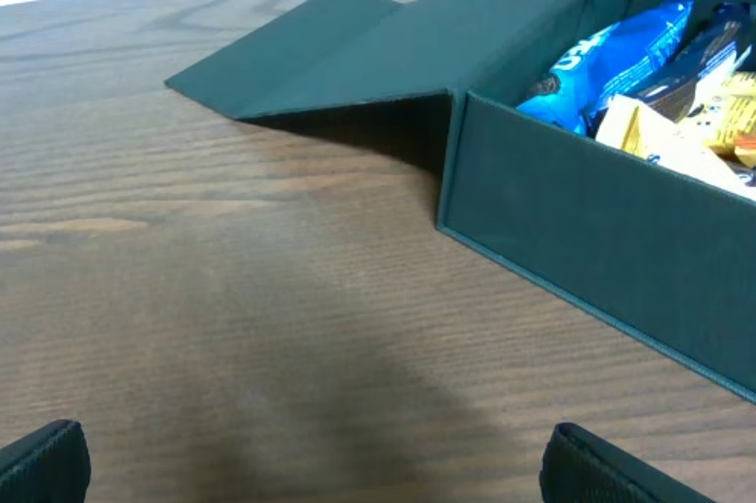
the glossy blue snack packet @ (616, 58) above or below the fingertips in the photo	above
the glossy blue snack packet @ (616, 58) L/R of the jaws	right
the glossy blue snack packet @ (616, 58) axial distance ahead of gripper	21.9 cm
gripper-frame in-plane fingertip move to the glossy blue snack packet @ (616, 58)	right 16.5 cm, then up 6.1 cm
